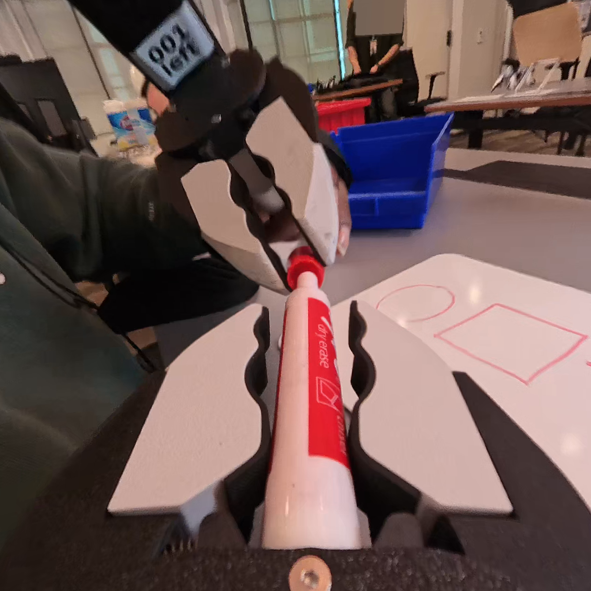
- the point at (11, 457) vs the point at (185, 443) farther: The point at (11, 457)
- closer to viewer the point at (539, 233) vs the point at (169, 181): The point at (169, 181)
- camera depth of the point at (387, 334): 4.2 inches
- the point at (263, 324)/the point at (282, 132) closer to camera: The point at (263, 324)
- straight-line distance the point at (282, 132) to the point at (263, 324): 4.2 inches
